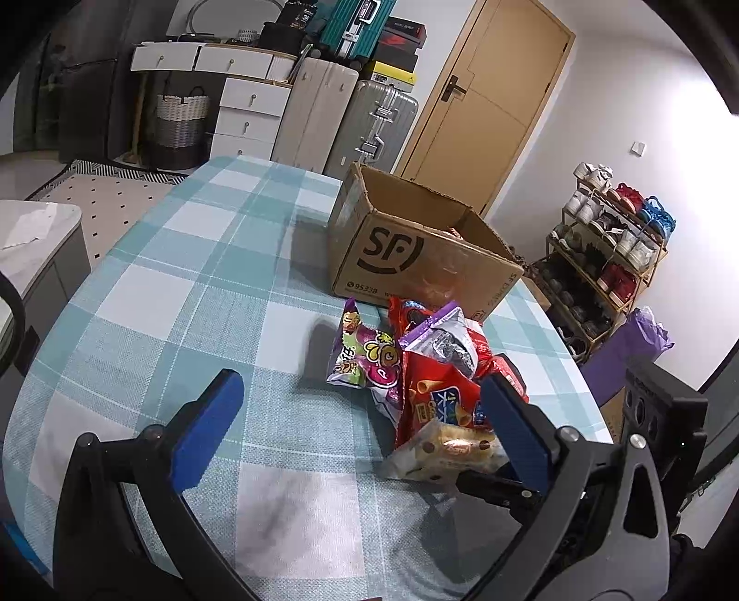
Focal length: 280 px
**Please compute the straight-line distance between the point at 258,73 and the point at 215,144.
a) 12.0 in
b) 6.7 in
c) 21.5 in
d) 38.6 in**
c)

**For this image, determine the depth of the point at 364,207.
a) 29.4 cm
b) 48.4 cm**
a)

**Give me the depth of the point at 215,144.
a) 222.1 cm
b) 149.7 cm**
b)

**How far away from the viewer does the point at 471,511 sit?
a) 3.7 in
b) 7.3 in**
b)

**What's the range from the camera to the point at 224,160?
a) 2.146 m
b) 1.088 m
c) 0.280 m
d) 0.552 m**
d)

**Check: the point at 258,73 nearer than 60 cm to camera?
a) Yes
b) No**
b)

